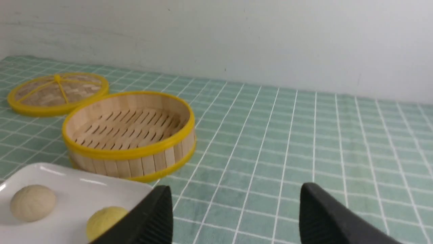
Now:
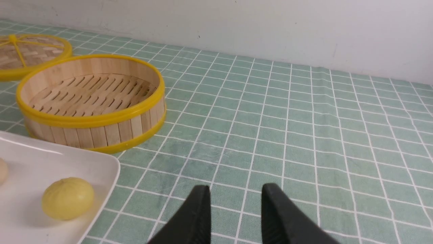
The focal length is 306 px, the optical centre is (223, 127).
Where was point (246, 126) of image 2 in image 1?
[273, 154]
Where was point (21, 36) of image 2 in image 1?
[63, 76]
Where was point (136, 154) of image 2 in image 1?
[170, 182]
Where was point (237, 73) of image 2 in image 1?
[262, 103]
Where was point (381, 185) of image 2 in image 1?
[415, 212]
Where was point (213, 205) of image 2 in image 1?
[244, 232]
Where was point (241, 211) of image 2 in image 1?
[272, 239]
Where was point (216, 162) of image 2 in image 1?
[246, 190]
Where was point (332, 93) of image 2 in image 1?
[359, 120]
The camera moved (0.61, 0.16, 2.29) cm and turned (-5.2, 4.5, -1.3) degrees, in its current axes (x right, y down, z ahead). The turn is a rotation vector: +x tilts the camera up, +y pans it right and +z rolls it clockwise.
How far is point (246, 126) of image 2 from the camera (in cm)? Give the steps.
Match in image 1: (273, 154)
Lens distortion: small
Corrected for the turn = (273, 154) rotated by (5.2, -4.5, 1.3) degrees = (248, 127)
Disparity in x = 248 - 246 = 2 px, too small to triangulate
Estimated depth: about 56.1 cm
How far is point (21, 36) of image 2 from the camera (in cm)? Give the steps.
Match in image 1: (63, 76)
Lens distortion: small
Corrected for the turn = (63, 76) rotated by (5.2, -4.5, 1.3) degrees = (29, 40)
Disparity in x = 29 - 21 = 8 px, too small to triangulate
Estimated depth: about 72.6 cm
